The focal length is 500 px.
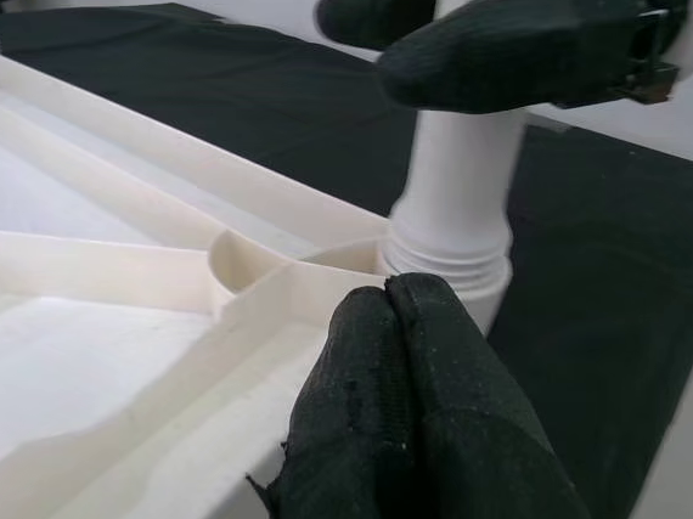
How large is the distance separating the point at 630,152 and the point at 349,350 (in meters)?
0.499

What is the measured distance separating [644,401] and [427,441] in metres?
0.225

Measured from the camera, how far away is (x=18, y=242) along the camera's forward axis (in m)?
0.218

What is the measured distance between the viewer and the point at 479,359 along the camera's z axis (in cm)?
6.9

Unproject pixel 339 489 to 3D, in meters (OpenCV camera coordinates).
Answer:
(-0.001, 0.026, 0.056)

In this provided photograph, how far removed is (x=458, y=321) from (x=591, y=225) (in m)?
0.324

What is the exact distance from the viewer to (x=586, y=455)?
0.212 metres

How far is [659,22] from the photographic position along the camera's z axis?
4.84 inches

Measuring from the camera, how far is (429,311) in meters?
0.077

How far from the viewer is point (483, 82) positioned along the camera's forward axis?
115mm

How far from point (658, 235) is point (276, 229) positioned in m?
0.282

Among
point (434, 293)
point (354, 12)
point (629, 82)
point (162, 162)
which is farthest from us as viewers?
point (162, 162)

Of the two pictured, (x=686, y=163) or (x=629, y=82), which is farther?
(x=686, y=163)

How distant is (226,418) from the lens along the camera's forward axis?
0.562 feet

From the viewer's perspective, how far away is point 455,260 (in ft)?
0.603

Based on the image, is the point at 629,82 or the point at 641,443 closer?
the point at 629,82

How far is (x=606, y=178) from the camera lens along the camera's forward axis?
42.1 centimetres

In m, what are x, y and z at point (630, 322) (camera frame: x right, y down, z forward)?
(0.162, 0.036, 0.276)

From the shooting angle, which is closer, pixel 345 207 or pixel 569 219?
pixel 345 207

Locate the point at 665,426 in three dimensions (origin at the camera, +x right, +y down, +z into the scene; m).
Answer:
(0.151, 0.079, 0.229)

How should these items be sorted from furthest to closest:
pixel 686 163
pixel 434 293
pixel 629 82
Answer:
1. pixel 686 163
2. pixel 629 82
3. pixel 434 293

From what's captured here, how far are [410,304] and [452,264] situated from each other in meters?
0.107
